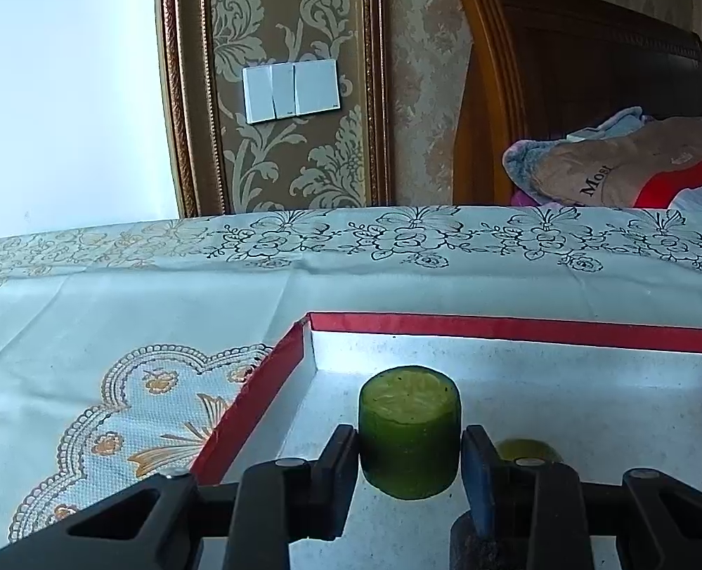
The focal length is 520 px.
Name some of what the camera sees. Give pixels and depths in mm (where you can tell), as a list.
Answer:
- red tray (555, 329): 243 mm
- wooden headboard (577, 76): 1183 mm
- folded striped blanket (667, 167)
- counter (63, 335): 328 mm
- green cucumber chunk (410, 441): 138 mm
- white wall switch (290, 89): 801 mm

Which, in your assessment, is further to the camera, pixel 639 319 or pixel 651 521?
pixel 639 319

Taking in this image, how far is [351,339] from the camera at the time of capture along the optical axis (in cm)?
26.1

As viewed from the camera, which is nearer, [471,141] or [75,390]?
[75,390]

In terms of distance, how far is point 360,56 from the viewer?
0.867 m

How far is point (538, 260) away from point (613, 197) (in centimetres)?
58.9

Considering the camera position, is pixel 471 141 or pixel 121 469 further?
pixel 471 141

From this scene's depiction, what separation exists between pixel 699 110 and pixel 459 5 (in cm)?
155.3

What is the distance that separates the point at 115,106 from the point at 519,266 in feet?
1.990

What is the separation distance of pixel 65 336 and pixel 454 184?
3.200 ft

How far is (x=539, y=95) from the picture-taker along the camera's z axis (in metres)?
1.075

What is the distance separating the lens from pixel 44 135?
2.113 ft

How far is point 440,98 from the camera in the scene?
1074mm

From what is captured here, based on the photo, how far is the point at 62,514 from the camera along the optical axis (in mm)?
190

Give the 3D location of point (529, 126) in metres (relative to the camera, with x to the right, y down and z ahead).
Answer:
(0.377, -0.347, 1.055)

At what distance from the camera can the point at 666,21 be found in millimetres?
1711

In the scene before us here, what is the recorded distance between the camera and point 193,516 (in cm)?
8.7

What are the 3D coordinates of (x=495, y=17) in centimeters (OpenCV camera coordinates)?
(28.7, -56.8, 97.6)
